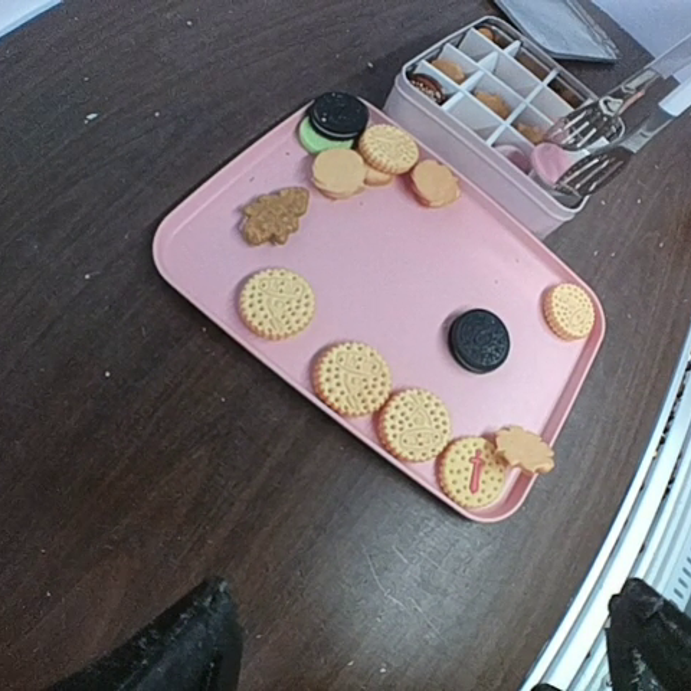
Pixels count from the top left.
Is one of the cookies too wide for the jaws at an opening of 10 cm? Write 1 for yes and 0 for no.
=> 0
Should the divided box at 468,147 go down or up in the frame in order to reach the cookies?
=> Down
As seen in the frame, should the pink tray at 379,274 be carried up or down to reach the divided box at 468,147?
=> Up
The divided box at 468,147 is fixed in place; which horizontal direction should the cookies be shifted to reach it?
=> Right
